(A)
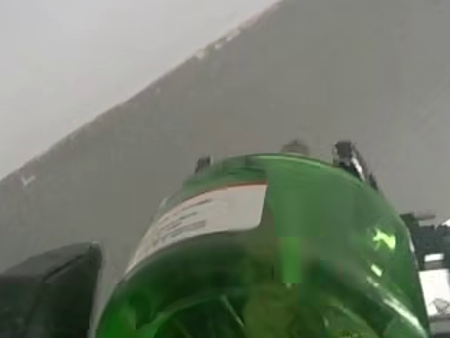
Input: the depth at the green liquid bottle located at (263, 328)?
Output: The camera is 78mm from the green liquid bottle located at (263, 328).
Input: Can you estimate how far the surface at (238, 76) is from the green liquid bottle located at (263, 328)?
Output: roughly 607mm
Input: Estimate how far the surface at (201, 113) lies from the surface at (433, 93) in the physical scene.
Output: Looks like 304mm.
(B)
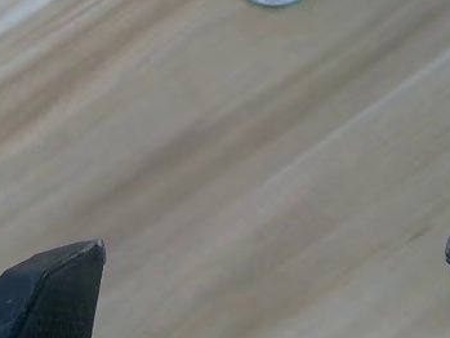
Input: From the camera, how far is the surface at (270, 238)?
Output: Maybe 220mm.
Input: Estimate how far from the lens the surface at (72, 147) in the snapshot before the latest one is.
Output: The depth is 648mm.
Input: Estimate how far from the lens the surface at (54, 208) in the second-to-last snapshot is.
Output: About 659mm.
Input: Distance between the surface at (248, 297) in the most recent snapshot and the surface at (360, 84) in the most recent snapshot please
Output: The distance is about 109mm.
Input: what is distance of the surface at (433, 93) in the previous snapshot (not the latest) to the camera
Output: Close to 737mm.
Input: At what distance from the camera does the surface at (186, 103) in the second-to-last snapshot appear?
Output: 664mm or so.
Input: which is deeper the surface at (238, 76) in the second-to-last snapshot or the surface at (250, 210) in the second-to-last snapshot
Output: The more distant is the surface at (238, 76) in the second-to-last snapshot.
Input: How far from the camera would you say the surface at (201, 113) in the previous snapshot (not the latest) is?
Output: That's 671mm.
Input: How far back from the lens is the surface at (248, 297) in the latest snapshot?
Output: Approximately 214mm.
